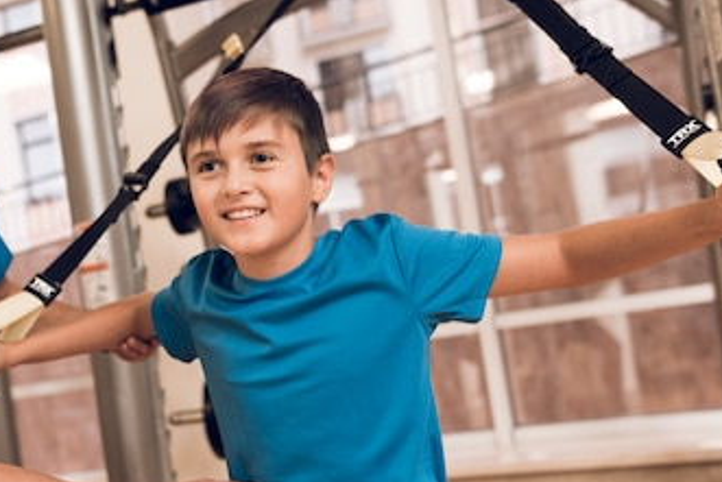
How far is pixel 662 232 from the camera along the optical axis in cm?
122

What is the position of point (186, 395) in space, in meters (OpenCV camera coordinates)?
(-0.65, 0.58, 3.42)

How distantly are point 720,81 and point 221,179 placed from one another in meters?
1.00

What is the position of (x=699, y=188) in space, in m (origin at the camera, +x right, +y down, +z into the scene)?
(0.97, -0.15, 2.87)

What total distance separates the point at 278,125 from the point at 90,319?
0.48 m

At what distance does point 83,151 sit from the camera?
6.44ft

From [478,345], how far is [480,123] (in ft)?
2.98

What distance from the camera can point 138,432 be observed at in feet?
6.36

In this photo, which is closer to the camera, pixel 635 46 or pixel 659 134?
pixel 659 134

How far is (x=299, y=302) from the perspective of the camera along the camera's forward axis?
1.25m

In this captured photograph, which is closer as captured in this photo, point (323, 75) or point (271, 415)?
point (271, 415)

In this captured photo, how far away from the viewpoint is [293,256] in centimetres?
130

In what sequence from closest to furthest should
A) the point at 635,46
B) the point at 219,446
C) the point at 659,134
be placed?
the point at 659,134
the point at 219,446
the point at 635,46

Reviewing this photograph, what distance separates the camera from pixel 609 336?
3792 mm

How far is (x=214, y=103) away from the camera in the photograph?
1271 millimetres

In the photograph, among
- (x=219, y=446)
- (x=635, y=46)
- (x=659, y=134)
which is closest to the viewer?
(x=659, y=134)

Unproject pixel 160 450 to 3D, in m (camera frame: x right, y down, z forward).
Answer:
(-0.44, 0.46, 1.99)

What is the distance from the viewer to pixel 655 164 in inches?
146

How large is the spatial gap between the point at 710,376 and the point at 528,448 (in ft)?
2.37

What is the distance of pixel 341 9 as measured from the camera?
4463mm

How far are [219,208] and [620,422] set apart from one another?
282cm

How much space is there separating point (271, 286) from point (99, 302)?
81 cm

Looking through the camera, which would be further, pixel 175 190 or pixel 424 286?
pixel 175 190
